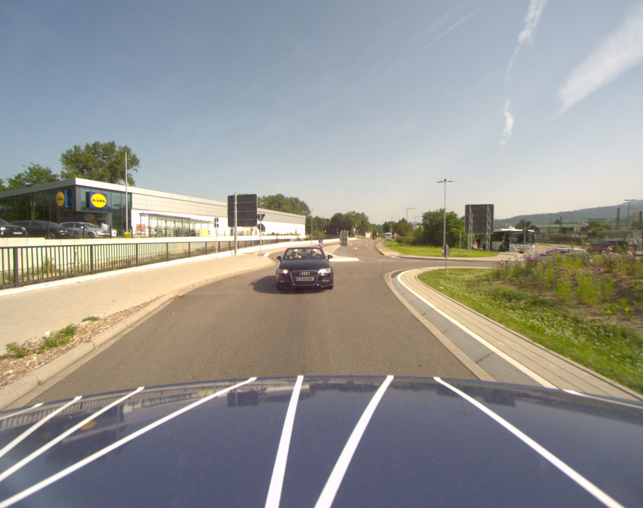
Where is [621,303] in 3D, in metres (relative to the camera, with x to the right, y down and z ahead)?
(6.06, 0.99, 5.99)

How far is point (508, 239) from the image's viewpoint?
3752 centimetres

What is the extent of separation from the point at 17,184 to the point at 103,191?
4957 cm

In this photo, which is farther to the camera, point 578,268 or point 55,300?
point 578,268

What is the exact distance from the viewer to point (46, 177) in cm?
5848

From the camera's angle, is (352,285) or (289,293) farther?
(352,285)

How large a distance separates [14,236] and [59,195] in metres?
19.1

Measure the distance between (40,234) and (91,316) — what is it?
51.4 feet

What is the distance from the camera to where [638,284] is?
6.40 m

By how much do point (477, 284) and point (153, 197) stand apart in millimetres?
41994

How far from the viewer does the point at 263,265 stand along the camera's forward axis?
54.9 ft

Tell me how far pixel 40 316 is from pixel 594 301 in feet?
37.9

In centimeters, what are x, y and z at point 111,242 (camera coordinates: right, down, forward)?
(-1743, -96, 2051)

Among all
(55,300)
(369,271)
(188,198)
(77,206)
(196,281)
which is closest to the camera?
(55,300)

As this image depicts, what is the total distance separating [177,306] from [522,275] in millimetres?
11602

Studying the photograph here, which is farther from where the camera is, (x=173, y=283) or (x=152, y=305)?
(x=173, y=283)

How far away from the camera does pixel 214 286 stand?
10.1m

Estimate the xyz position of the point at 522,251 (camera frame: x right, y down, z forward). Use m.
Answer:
(24.33, -0.42, 34.74)

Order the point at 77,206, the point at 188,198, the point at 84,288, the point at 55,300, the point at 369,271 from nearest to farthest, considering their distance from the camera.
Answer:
1. the point at 55,300
2. the point at 84,288
3. the point at 369,271
4. the point at 77,206
5. the point at 188,198

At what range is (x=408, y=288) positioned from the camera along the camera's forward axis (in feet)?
28.7

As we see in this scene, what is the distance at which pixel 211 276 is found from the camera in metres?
11.8

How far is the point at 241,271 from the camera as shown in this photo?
13.9m

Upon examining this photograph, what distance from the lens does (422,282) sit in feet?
33.3
